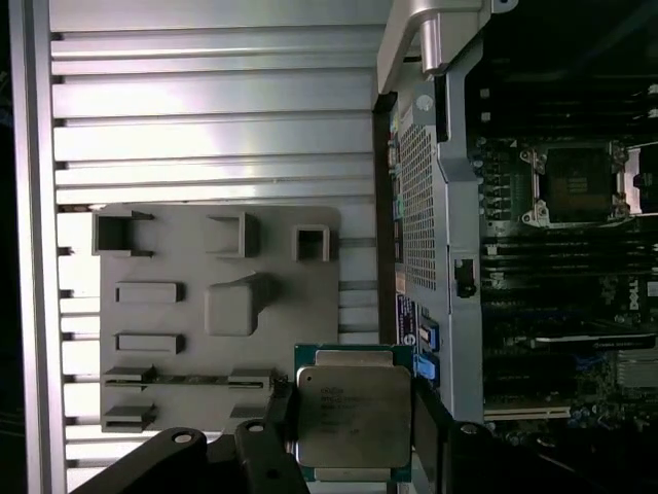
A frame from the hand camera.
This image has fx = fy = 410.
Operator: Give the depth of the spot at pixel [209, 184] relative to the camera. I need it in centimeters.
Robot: ~37.6 cm.
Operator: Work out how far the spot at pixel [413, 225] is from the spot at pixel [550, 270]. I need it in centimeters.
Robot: ~15.9 cm.
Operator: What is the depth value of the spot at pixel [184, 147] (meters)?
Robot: ~0.375 m.
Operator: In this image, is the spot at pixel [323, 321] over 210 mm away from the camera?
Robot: Yes.
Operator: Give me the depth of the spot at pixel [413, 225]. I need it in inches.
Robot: ~11.3 in.
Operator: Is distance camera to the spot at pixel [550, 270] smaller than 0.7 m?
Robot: Yes.
